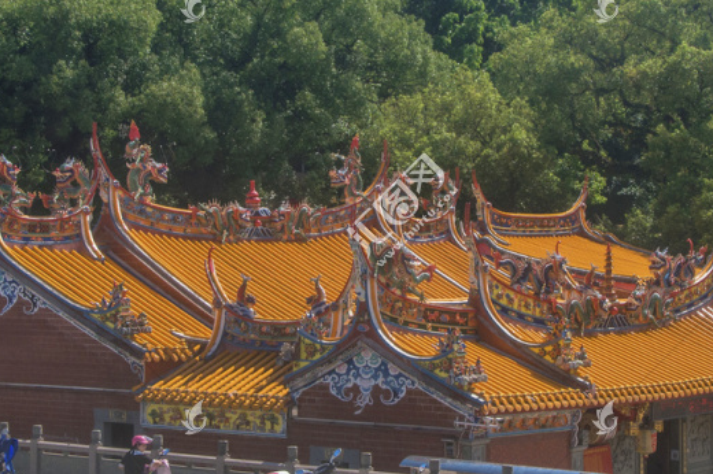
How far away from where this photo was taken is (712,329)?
19.6 metres

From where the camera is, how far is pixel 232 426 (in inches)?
649

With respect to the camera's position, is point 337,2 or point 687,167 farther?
point 337,2

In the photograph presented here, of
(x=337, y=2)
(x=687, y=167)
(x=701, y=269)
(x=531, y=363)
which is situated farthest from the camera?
(x=337, y=2)

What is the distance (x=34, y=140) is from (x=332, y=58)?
9700 millimetres

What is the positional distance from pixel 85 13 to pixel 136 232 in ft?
49.4

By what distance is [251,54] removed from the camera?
38187mm

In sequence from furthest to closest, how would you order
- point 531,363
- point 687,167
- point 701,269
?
point 687,167, point 701,269, point 531,363

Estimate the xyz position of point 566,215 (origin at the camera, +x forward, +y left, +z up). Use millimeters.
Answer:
(28106, -5010, 506)

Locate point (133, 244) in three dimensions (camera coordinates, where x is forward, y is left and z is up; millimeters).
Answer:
(20765, 3857, -127)

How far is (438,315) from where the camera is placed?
16.0 metres

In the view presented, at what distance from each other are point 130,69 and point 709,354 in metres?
22.6

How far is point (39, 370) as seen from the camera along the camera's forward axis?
18.7 m

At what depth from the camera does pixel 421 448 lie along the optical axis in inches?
582

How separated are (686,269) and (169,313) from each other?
8.61 metres

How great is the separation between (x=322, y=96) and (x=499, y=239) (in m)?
13.8

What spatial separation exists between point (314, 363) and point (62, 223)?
675 cm

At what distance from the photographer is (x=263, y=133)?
120 feet

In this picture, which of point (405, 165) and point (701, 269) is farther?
point (405, 165)

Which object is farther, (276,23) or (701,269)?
(276,23)

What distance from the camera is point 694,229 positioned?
103 feet

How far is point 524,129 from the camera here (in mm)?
36449

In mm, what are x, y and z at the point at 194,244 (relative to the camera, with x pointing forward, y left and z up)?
(22046, 2991, -136)
